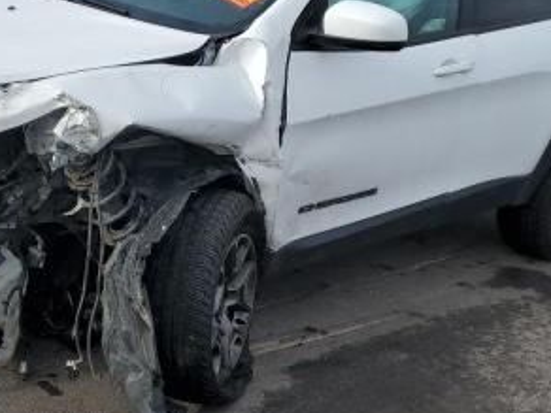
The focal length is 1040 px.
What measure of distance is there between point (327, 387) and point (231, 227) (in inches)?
36.3

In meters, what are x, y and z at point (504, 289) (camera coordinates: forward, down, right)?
(5.43, 0.41, 1.14)

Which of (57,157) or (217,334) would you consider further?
(217,334)

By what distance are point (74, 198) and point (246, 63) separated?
79 centimetres

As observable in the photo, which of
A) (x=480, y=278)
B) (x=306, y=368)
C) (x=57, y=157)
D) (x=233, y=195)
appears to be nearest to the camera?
(x=57, y=157)

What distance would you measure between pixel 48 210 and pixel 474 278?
2.92 m

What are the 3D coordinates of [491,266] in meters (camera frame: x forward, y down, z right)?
(5.73, 0.32, 1.14)

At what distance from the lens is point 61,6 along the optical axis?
12.4 ft

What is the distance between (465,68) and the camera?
4534 millimetres

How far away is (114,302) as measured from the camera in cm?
324

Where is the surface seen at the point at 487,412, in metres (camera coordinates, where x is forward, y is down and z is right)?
(4.08, 0.77, 0.79)

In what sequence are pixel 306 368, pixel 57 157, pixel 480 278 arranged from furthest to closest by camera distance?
1. pixel 480 278
2. pixel 306 368
3. pixel 57 157

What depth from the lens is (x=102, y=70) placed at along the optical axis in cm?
309

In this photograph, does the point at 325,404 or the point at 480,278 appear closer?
the point at 325,404

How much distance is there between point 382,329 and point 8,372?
170 cm

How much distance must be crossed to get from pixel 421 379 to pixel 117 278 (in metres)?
1.55

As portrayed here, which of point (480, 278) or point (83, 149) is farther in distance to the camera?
point (480, 278)

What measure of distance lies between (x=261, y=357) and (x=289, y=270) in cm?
41

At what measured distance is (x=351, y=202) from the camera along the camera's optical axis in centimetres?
419

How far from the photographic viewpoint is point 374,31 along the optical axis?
12.0 feet

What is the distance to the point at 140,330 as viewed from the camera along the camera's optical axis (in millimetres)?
3274

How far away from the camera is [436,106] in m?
4.44

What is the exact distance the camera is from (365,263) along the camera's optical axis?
17.9 feet
